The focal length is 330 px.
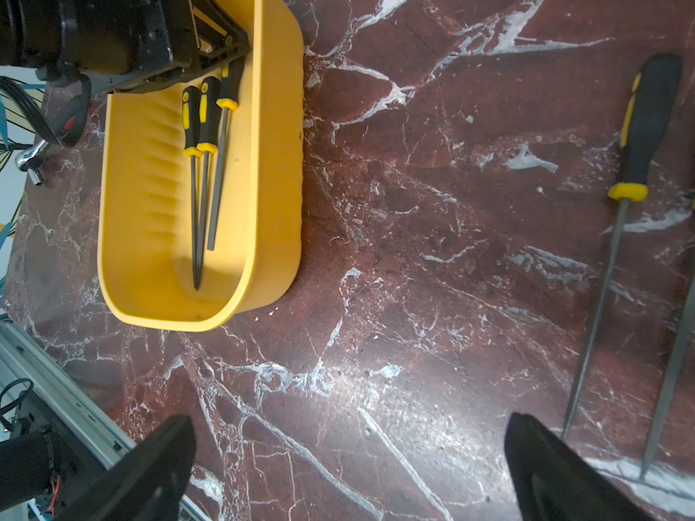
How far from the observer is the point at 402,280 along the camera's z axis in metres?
0.212

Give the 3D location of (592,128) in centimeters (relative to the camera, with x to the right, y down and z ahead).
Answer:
(12.7, -6.4, 16.8)

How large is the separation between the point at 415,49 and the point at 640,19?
0.117m

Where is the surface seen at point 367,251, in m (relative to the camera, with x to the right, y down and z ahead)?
(0.013, -0.006, 0.225)

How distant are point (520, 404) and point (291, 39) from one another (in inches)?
10.19

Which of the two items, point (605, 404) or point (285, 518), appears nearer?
point (605, 404)

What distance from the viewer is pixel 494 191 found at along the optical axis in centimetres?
18.9

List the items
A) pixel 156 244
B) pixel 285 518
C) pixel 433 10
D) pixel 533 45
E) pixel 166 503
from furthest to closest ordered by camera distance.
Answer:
1. pixel 156 244
2. pixel 285 518
3. pixel 433 10
4. pixel 533 45
5. pixel 166 503

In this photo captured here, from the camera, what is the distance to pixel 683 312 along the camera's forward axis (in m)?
0.146

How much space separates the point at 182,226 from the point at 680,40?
359 mm

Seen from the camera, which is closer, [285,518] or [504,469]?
[504,469]

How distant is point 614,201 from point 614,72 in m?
0.062

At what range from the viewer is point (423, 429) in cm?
20.3

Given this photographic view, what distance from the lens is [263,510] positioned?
256 mm

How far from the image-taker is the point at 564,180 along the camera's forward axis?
0.173 meters

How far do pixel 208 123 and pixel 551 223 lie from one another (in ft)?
0.894

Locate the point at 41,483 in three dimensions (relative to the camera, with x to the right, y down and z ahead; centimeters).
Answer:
(-32.9, 22.3, 36.5)

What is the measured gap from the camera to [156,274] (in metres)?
0.292

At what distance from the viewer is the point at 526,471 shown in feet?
0.291

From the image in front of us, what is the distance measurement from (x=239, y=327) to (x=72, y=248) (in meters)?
0.298

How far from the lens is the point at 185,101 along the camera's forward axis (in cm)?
29.7

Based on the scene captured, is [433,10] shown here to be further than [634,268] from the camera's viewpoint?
Yes

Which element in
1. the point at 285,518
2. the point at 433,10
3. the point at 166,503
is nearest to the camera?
the point at 166,503
